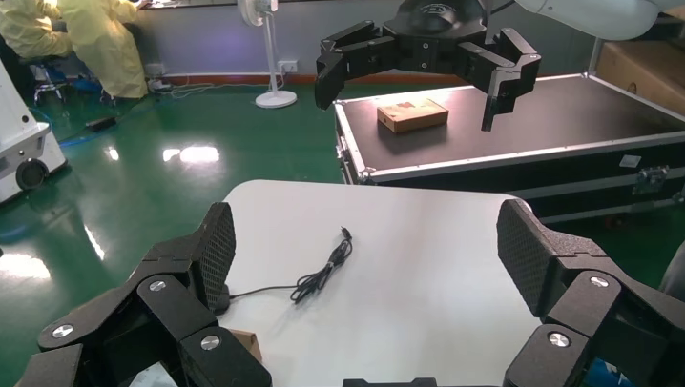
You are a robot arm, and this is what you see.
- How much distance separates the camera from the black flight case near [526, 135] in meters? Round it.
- I'd say 1.5 m.
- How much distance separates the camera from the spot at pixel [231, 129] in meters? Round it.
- I'd say 2.9 m.
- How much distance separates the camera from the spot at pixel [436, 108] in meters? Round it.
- I'd say 1.7 m.
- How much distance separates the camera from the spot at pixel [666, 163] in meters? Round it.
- I'd say 1.5 m.
